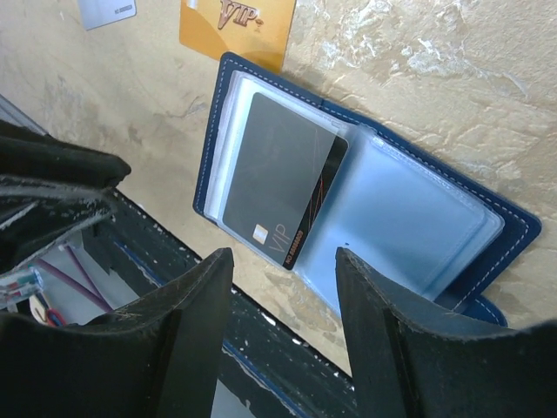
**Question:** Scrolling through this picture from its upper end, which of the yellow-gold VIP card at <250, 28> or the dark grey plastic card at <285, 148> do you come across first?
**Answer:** The yellow-gold VIP card

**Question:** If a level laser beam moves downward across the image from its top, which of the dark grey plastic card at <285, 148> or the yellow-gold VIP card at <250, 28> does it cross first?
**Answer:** The yellow-gold VIP card

